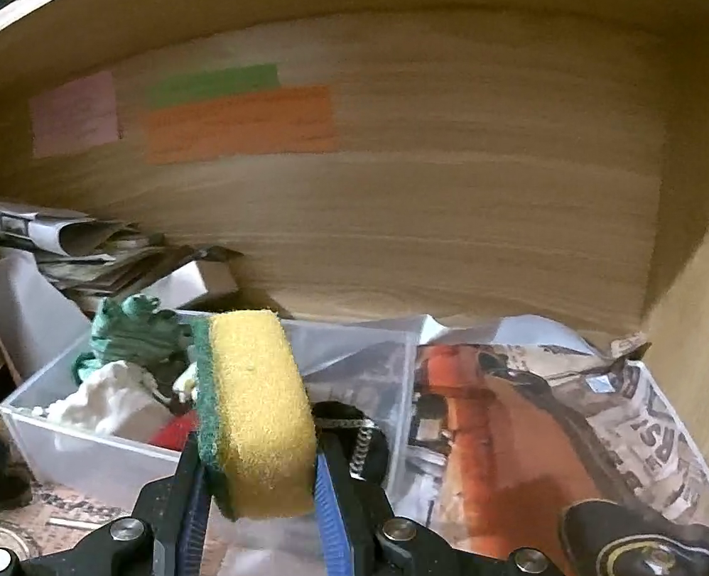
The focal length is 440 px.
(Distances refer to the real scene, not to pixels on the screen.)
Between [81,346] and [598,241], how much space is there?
0.466 meters

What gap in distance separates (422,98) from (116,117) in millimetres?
323

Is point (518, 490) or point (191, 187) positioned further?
point (191, 187)

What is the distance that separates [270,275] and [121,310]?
0.213 m

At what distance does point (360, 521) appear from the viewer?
79 millimetres

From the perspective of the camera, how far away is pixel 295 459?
0.104 metres

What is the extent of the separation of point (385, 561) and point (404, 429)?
165 millimetres

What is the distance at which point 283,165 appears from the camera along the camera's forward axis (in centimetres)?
41.0

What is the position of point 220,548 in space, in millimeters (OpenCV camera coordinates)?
(-74, 154, 218)

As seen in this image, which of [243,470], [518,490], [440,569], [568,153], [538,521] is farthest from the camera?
[568,153]

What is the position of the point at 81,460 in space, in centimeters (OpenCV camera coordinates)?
(-16.7, 10.6, 21.9)

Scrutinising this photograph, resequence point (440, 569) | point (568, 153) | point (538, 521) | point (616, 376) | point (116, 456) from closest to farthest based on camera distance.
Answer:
point (440, 569)
point (116, 456)
point (538, 521)
point (568, 153)
point (616, 376)

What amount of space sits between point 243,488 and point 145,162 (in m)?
0.429

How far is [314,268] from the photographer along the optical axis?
443 millimetres

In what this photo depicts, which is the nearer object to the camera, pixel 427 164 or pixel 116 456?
pixel 116 456

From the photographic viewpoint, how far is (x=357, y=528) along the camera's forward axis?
0.251ft

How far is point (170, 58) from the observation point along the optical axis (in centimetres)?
38.0

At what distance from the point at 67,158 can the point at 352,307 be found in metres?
0.389

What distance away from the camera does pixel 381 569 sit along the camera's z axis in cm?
7.0

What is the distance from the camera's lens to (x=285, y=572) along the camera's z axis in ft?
0.681

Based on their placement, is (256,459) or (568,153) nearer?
(256,459)

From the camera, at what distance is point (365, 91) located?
369 mm

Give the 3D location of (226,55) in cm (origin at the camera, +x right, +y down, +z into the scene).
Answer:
(-11.0, -23.0, 37.2)
